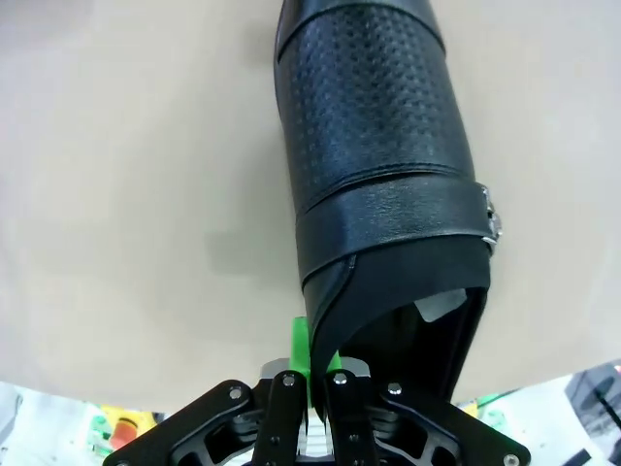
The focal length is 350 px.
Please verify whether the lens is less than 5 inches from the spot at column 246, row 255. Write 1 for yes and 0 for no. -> 0
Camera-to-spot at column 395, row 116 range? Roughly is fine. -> 4 inches
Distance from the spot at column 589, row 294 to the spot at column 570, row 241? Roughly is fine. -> 3 inches
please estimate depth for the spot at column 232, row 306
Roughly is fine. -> 9 inches
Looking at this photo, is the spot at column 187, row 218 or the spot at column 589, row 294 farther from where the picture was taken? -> the spot at column 589, row 294
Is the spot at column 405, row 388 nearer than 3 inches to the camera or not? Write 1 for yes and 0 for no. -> 0
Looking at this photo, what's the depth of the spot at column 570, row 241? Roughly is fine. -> 9 inches
